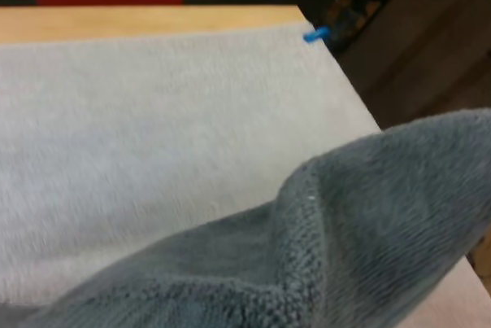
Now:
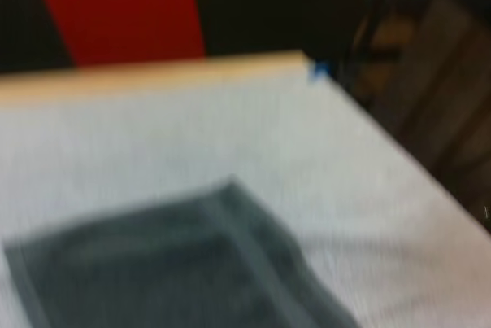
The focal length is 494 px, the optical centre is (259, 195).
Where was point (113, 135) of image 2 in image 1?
[66, 129]
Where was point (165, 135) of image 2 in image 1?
[132, 130]
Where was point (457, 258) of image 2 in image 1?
[445, 291]
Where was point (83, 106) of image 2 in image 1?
[26, 84]
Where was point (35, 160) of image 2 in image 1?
out of view
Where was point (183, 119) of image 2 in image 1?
[155, 107]
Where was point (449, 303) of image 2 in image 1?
out of view
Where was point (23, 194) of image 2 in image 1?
out of view
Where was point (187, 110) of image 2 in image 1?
[160, 94]
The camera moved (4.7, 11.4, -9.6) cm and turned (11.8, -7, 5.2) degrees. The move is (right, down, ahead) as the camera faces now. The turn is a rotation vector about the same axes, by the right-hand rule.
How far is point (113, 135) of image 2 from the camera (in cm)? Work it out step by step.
In image 1: (66, 129)
Lens distortion: small
Corrected for the turn = (66, 129) rotated by (-11.8, 7, -5.2) degrees = (133, 246)
Shift in y = 246 − 135 = 111 px
Pixels from centre = 246 − 195 = 51 px
Depth = (focal length × move down − pixels from centre × move ahead) ÷ shift = (494 × 11.4 − 51 × (-9.6)) ÷ 111 = (5631.6 − (-489.6)) ÷ 111 = 6121.2 ÷ 111 = 55.1 cm
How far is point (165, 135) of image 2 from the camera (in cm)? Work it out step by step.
In image 1: (132, 130)
Lens distortion: small
Corrected for the turn = (132, 130) rotated by (-11.8, 7, -5.2) degrees = (195, 241)
Shift in y = 241 − 135 = 106 px
Pixels from centre = 241 − 195 = 46 px
Depth = (focal length × move down − pixels from centre × move ahead) ÷ shift = (494 × 11.4 − 46 × (-9.6)) ÷ 106 = (5631.6 − (-441.6)) ÷ 106 = 6073.2 ÷ 106 = 57.3 cm
